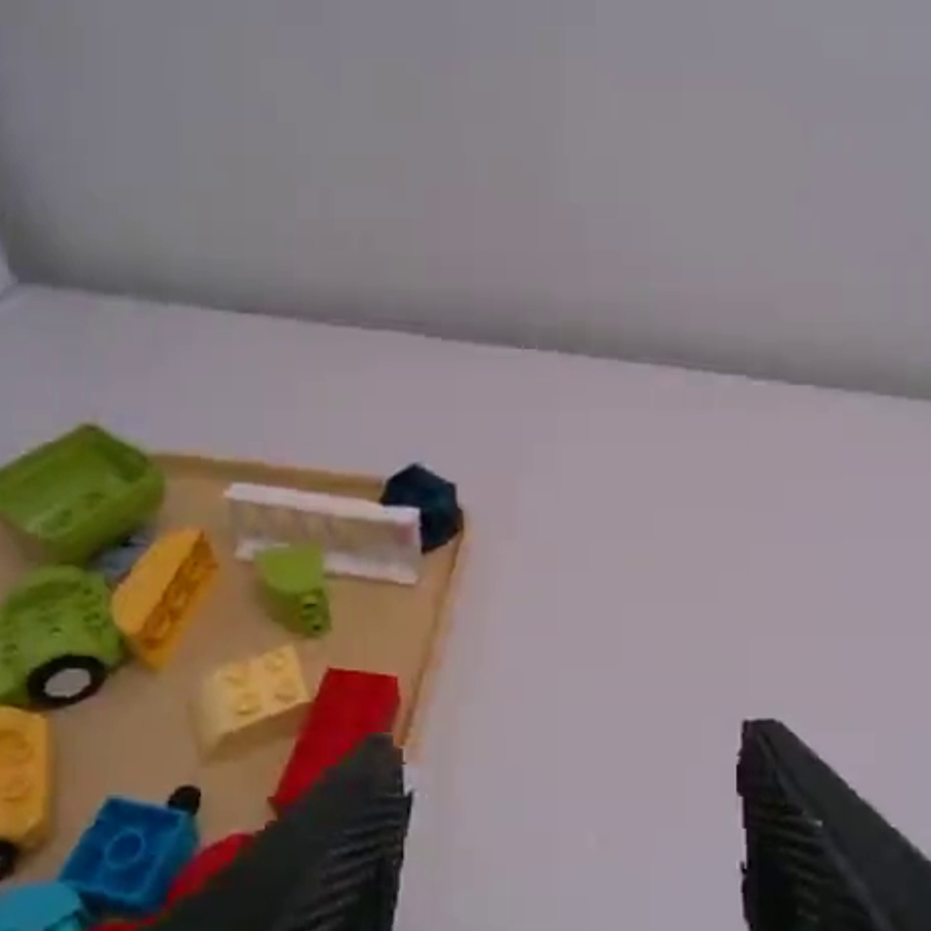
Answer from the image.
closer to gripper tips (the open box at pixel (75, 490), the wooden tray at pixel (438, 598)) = the wooden tray
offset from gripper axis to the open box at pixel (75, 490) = 25.2 centimetres left, 10.4 centimetres down
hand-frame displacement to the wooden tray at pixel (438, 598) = 6.8 centimetres left, 15.6 centimetres down, 26.3 centimetres forward
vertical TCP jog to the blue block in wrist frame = 16.8 centimetres down
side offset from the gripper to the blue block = 15.7 centimetres left
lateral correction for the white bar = left
